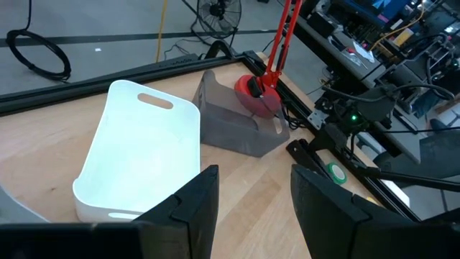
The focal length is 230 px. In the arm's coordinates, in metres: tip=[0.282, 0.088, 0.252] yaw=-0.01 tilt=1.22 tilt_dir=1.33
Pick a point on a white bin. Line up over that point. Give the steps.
White bin: pixel (140, 154)
Where the gripper would land: below the picture
Gap right in the picture ≈ -0.036 m
Gap up in the picture ≈ 0.139 m
Picture right, in the arm's axes = (cos(yaw), sin(yaw)) = (cos(-0.01), sin(-0.01)) = (1.000, -0.010)
Picture up, in the arm's axes = (-sin(yaw), cos(yaw)) = (0.010, 1.000)
Move = gap right · picture right + gap up · picture up = -0.036 · (1.000, -0.010) + 0.139 · (0.010, 1.000) = (-0.035, 0.139) m
Goal = tip + move = (0.282, 0.088) + (-0.035, 0.139) = (0.247, 0.227) m
Distance to move = √((-0.035)² + 0.139²) = 0.143 m
Lined up before the move (within 0.02 m)? 0.143 ≥ 0.02, so no
